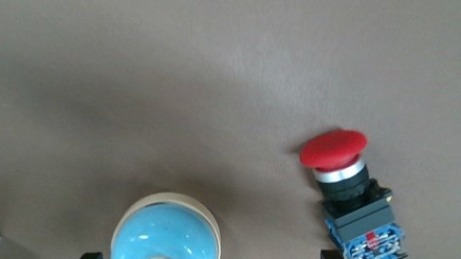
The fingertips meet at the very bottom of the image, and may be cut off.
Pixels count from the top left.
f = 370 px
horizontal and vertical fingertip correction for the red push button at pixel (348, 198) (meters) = right: 0.072, up: 0.015
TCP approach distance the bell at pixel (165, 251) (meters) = 0.022
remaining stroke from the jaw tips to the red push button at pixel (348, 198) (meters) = 0.035
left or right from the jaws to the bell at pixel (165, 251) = left
